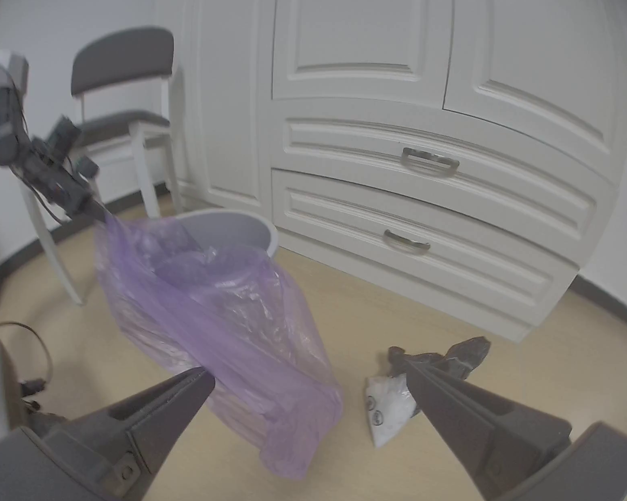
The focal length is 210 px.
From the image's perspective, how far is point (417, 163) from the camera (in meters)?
0.374

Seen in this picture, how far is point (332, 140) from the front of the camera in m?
0.447

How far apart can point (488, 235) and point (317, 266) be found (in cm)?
45.4

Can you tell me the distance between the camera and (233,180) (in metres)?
0.684

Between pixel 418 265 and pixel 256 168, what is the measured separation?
52.7 centimetres

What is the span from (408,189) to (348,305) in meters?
0.304

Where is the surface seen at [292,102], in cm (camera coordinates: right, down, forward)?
(-4.9, -36.0, 44.8)

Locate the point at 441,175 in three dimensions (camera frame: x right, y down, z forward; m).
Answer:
(0.246, -0.147, 0.359)

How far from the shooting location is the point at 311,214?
58.2 cm

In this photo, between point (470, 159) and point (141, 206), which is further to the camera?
point (141, 206)

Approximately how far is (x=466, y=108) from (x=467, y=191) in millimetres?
154

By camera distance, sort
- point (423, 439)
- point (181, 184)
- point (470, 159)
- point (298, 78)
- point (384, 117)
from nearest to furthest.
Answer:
point (423, 439) → point (470, 159) → point (384, 117) → point (298, 78) → point (181, 184)

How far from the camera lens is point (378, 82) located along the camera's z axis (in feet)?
1.122

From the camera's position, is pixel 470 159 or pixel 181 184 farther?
pixel 181 184

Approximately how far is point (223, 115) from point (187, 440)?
2.698ft

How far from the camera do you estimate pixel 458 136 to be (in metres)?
0.312

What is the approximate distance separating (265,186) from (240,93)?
28.9 centimetres

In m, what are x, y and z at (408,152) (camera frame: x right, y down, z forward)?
(0.185, -0.191, 0.368)

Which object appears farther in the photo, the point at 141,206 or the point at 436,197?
the point at 141,206

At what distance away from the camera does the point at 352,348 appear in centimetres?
40.4

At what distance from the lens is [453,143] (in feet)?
1.057

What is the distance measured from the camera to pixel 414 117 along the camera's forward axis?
33.7 cm

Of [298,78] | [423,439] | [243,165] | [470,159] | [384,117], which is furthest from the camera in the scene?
[243,165]
